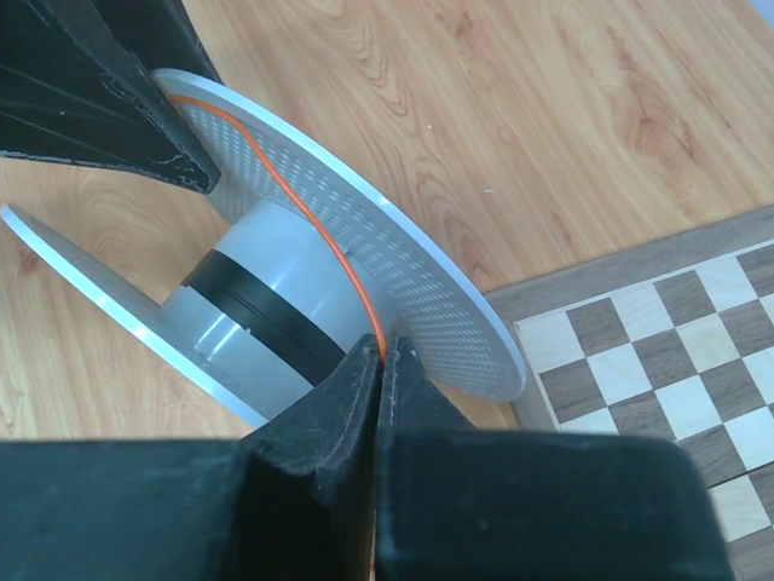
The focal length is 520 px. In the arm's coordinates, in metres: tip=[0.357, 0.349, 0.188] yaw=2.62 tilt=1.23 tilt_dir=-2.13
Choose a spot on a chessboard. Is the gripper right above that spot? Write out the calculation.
Chessboard: at (723, 339)
Spot straight below the gripper: (365, 416)
Gap right in the image: about 0.215 m
Gap up in the image: about 0.043 m
Image right, in the arm's axes = (cos(yaw), sin(yaw)) = (cos(2.62), sin(2.62)) = (-0.867, 0.498)
Image up, in the arm's axes = (-sin(yaw), cos(yaw)) = (-0.498, -0.867)
Move = gap right * image right + gap up * image up = 0.215 * (-0.867, 0.498) + 0.043 * (-0.498, -0.867) = (-0.208, 0.070) m
Goal = tip + move = (0.357, 0.349) + (-0.208, 0.070) = (0.149, 0.419) m
Distance to move = sqrt((-0.208)^2 + 0.070^2) = 0.219 m
Lined up (within 0.02 m)? 0.219 >= 0.02, so no
